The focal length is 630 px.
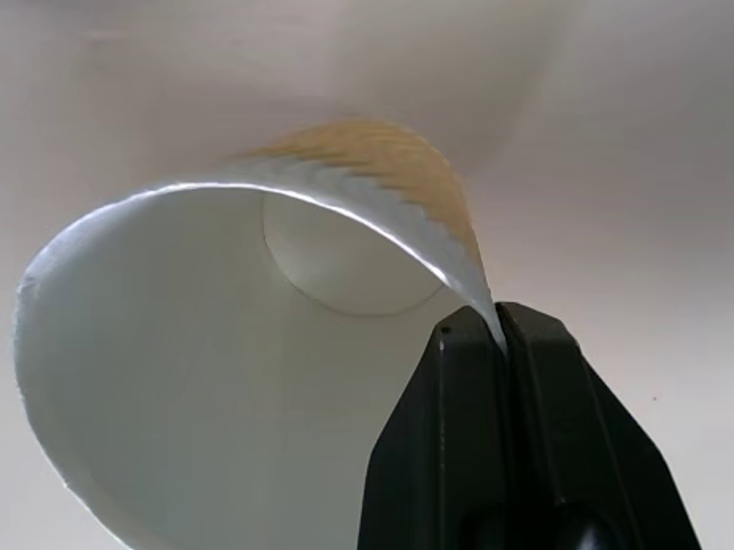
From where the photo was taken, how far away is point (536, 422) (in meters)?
0.065

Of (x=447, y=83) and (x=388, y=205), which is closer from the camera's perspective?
(x=388, y=205)

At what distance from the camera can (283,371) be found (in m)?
0.162

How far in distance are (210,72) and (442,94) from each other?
7.0 cm

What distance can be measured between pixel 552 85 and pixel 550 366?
0.126 metres

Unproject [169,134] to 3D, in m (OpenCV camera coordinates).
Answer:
(-0.062, -0.044, 0.203)

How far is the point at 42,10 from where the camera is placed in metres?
0.194

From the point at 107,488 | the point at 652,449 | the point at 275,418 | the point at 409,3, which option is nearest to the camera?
the point at 652,449

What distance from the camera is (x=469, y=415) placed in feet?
0.221

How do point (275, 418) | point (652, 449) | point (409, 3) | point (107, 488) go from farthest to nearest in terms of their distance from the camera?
point (409, 3) → point (275, 418) → point (107, 488) → point (652, 449)

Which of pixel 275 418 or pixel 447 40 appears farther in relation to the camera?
pixel 447 40

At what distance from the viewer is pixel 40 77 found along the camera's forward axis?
0.666 feet

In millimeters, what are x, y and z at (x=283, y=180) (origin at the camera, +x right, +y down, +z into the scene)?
(-10, -12, 81)

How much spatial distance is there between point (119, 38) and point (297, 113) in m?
0.057

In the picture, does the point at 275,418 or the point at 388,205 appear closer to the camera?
the point at 388,205

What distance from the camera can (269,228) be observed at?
179mm

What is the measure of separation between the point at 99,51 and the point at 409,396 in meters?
0.171

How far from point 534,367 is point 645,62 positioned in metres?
0.133

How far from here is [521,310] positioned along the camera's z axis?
0.085 meters

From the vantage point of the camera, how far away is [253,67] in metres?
0.190

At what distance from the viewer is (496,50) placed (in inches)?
6.87

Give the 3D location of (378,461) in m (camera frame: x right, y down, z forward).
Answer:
(0.001, 0.020, 0.068)

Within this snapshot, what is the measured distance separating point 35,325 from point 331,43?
120 mm
